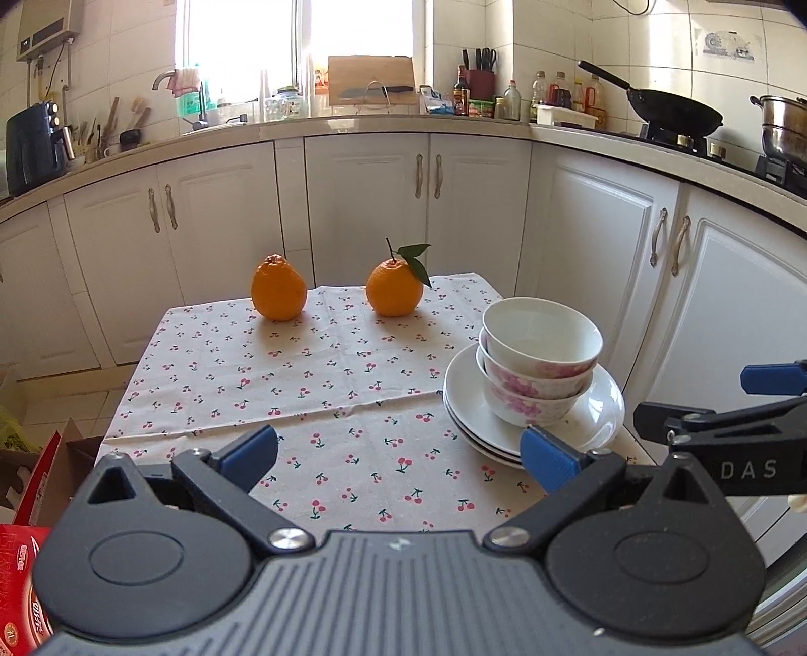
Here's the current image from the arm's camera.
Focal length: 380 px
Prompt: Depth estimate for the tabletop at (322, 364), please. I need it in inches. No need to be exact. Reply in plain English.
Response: Roughly 18 in from the viewpoint.

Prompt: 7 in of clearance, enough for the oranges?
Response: Yes

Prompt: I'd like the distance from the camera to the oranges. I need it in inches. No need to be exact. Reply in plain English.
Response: Estimated at 20 in.

